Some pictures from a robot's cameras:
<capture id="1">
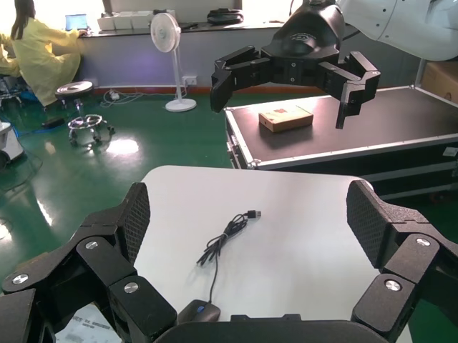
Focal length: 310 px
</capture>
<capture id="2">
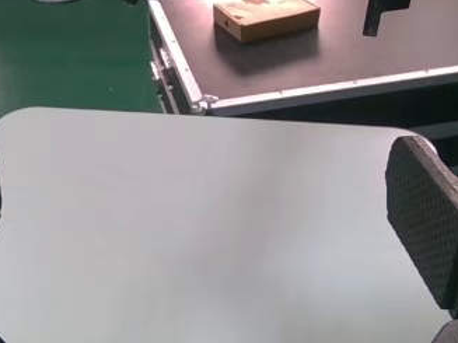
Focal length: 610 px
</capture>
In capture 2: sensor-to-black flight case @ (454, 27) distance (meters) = 1.62
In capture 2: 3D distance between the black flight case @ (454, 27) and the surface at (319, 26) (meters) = 0.34
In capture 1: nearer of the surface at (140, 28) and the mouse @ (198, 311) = mouse @ (198, 311)
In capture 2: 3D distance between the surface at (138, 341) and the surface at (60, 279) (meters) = 0.11
